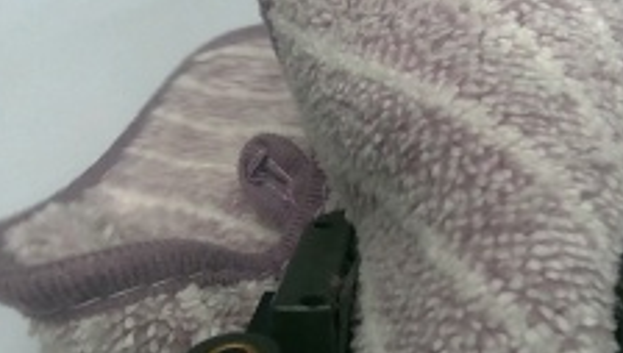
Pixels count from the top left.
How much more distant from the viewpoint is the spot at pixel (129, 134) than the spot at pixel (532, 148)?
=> Roughly 90 mm
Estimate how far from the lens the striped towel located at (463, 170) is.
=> Roughly 77 mm
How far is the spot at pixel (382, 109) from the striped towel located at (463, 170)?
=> Roughly 15 mm
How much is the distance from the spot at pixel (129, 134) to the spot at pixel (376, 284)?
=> Roughly 104 mm
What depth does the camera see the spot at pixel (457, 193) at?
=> Roughly 76 mm
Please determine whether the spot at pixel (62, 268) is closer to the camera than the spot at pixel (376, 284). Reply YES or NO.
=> NO
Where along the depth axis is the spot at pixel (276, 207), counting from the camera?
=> Roughly 128 mm
